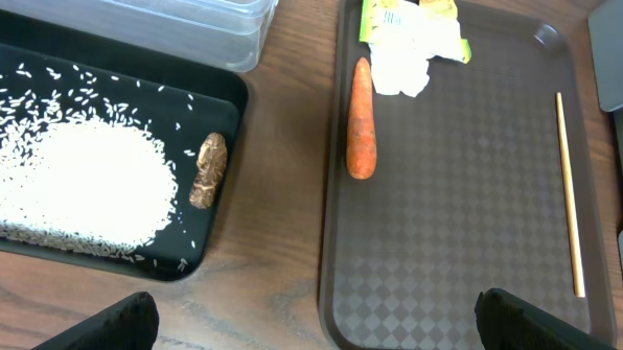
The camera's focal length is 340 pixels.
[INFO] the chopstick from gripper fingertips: 39 centimetres
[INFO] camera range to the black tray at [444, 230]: 34 centimetres
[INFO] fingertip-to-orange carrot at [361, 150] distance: 23 centimetres
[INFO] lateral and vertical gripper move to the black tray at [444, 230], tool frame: right by 13 centimetres, down by 12 centimetres
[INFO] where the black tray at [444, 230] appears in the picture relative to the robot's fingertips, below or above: above
